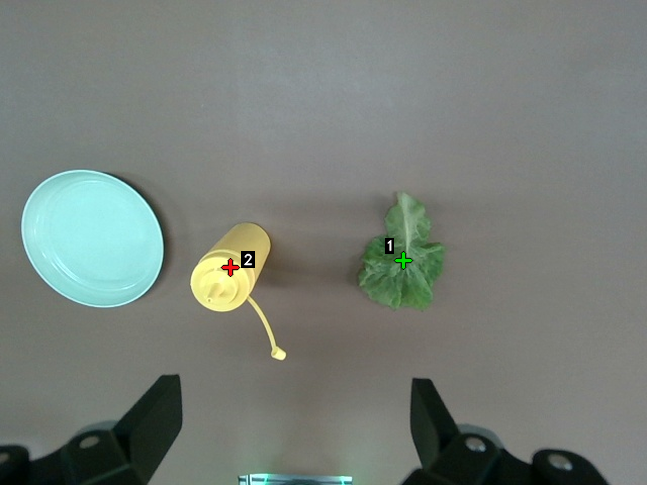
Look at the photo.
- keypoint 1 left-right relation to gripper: Right
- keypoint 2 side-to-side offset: 0.084 m to the left
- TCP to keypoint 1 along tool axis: 0.382 m
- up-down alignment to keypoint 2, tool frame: 0.008 m up
